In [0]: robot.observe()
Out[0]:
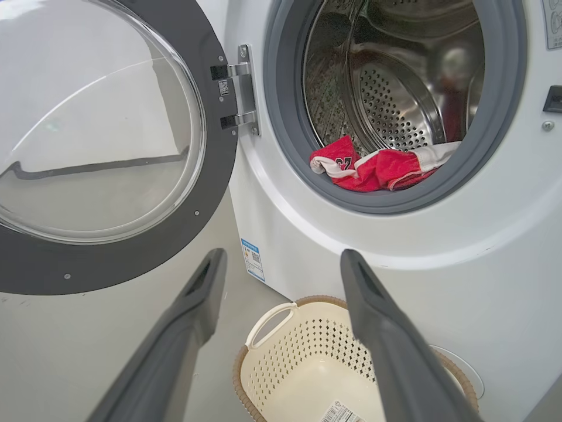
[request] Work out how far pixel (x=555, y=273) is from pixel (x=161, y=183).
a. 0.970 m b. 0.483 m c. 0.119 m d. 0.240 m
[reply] b.
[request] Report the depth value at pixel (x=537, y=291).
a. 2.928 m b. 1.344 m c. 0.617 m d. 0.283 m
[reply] d.
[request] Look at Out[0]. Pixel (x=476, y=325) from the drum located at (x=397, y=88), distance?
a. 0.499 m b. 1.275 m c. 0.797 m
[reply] a.
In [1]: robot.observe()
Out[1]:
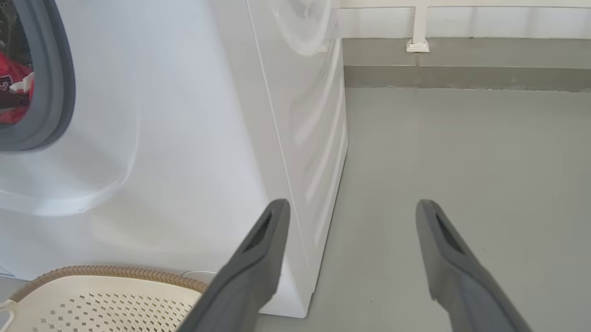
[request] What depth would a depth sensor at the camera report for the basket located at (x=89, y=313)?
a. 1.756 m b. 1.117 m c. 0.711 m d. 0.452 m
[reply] d.
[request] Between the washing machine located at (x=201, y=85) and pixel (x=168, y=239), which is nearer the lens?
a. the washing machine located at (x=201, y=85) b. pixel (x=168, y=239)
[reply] a.
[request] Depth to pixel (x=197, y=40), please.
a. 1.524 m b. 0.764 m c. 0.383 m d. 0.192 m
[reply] d.
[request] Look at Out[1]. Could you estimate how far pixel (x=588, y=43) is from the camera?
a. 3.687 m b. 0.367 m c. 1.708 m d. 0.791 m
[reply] d.
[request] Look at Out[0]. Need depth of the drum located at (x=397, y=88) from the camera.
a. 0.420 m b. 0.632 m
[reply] b.
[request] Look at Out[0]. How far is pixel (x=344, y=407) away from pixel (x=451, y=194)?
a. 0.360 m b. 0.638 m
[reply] a.
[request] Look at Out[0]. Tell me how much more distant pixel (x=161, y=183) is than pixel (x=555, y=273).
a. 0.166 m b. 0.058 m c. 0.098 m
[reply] a.
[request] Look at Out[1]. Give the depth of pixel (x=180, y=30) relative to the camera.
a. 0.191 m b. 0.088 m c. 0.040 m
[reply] a.
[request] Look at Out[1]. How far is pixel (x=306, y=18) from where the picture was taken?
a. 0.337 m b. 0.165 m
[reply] a.
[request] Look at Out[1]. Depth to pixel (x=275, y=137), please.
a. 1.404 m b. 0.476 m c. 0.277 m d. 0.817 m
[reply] c.
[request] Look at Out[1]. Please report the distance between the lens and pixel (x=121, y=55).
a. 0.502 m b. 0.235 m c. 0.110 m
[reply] b.
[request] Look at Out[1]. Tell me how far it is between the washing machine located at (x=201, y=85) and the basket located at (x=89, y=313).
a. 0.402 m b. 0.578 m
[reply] a.
